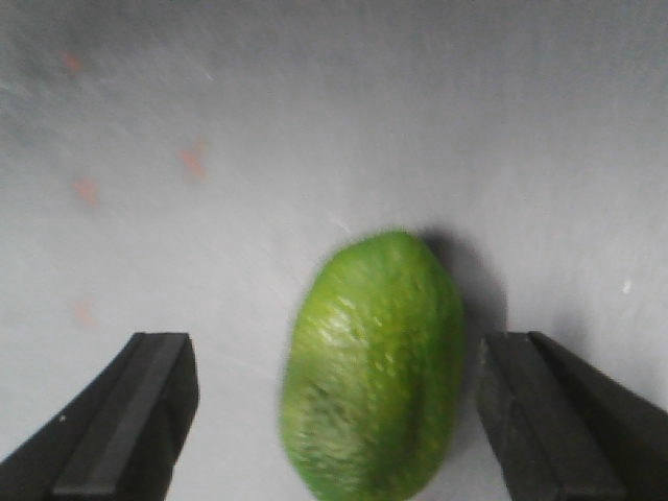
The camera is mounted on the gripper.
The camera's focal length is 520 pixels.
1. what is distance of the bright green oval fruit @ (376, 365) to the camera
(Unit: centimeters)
Approx. 13.4 cm.
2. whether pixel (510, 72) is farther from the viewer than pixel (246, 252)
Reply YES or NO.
NO.
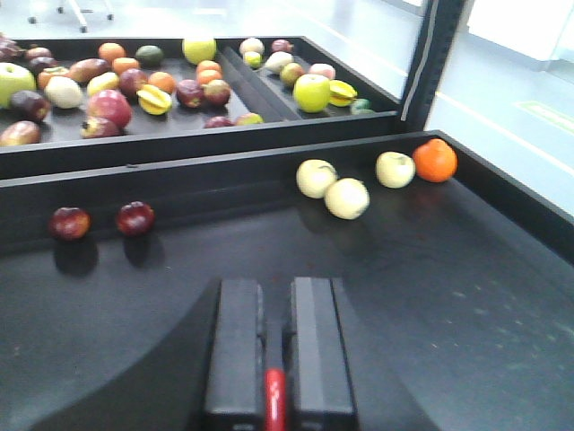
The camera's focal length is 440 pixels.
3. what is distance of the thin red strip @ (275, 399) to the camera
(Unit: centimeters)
Approx. 8.6 cm.
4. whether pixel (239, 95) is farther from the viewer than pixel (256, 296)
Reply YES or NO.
YES.
